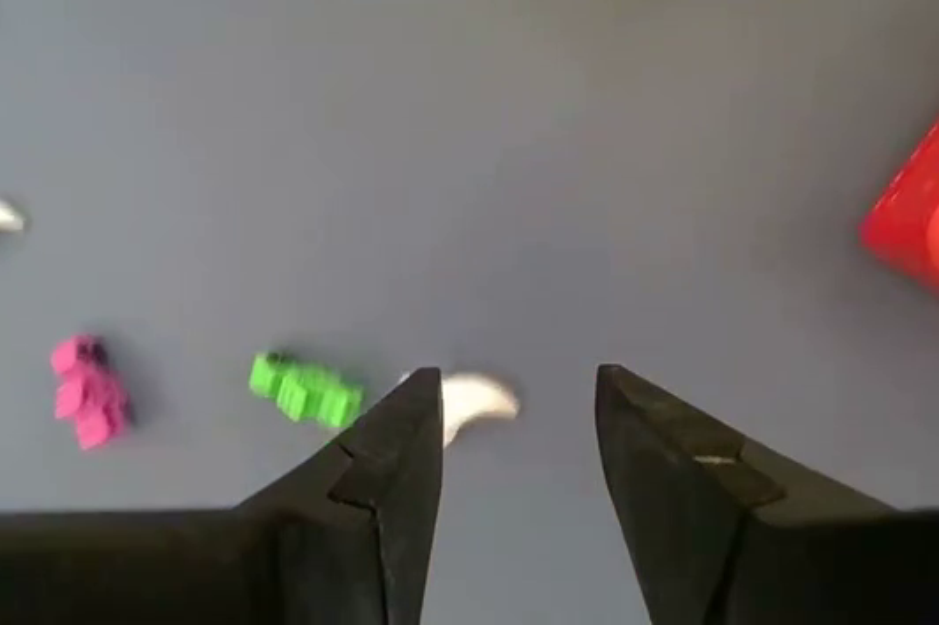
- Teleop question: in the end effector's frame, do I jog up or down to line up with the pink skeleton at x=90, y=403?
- Down.
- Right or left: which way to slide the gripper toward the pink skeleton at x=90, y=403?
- Left.
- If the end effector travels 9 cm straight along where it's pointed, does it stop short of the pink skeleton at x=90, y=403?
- No.
